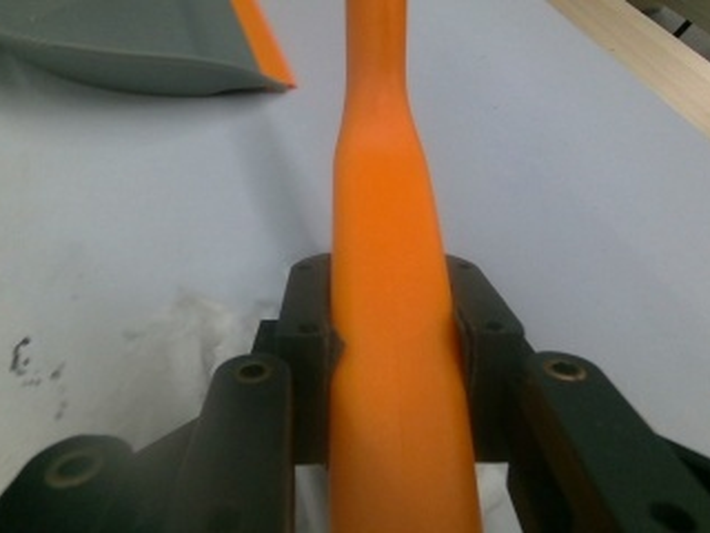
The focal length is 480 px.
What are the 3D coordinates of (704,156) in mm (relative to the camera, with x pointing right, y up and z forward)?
(167, 53, 235)

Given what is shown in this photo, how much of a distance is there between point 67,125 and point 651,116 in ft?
0.92

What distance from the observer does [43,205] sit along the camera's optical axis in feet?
0.58

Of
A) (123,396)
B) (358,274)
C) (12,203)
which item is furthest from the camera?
(12,203)

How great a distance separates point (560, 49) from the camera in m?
0.28

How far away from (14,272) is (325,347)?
0.451ft

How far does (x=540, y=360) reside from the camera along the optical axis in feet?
0.24

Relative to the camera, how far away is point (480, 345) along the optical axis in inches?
3.03

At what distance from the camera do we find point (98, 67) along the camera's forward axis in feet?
0.66

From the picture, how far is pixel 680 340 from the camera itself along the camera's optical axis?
0.17 metres

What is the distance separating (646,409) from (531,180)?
0.333 ft

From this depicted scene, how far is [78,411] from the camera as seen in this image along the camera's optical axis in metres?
0.14

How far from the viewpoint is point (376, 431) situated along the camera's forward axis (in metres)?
0.07

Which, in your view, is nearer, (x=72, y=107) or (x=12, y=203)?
(x=12, y=203)

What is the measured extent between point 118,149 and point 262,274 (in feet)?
0.29

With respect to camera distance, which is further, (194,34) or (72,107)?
(194,34)

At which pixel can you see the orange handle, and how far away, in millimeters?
(391,289), 87 millimeters

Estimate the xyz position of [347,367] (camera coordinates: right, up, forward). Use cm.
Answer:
(-0.1, -1.7, 8.1)
